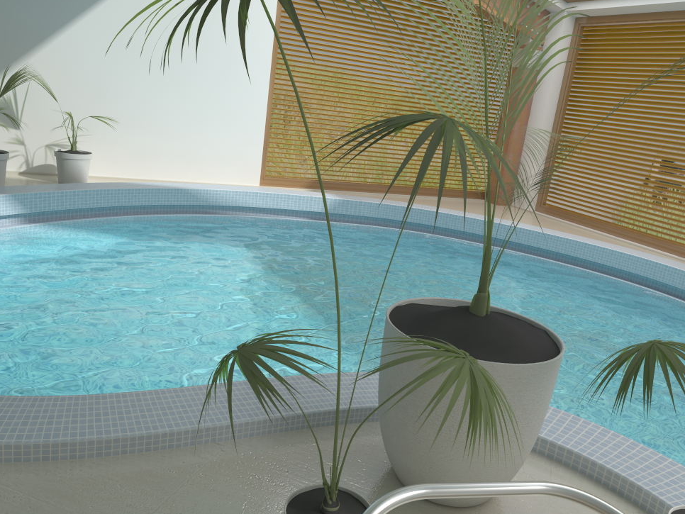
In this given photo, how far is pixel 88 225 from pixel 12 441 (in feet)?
15.6

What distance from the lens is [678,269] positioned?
6.84 metres

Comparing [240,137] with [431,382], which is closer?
[431,382]

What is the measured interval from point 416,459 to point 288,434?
0.66m

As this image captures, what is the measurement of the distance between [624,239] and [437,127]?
8417 millimetres

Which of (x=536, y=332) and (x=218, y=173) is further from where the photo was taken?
(x=218, y=173)

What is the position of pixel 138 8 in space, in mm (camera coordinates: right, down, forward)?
(-2461, -3004, 7630)

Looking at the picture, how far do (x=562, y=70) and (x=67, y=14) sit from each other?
704cm

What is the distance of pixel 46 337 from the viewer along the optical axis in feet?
12.7

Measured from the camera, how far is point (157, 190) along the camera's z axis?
7425 mm

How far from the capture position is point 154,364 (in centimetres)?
371

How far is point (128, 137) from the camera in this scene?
7.99m

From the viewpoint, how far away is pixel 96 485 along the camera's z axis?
2181 mm

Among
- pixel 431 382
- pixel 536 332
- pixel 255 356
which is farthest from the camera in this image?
pixel 536 332

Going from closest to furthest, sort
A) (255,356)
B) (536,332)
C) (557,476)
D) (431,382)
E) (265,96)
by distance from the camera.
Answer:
(255,356), (431,382), (536,332), (557,476), (265,96)

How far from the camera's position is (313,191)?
9.21m

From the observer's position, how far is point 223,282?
5.38 m

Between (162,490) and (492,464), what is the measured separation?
1155 millimetres

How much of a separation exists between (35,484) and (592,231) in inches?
327

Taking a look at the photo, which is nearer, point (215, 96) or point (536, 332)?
point (536, 332)

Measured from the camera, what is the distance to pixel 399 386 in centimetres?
221

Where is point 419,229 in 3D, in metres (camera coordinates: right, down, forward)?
(1.06, -0.38, 8.68)

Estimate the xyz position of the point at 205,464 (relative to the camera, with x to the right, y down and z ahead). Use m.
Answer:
(-0.52, 0.79, 2.38)
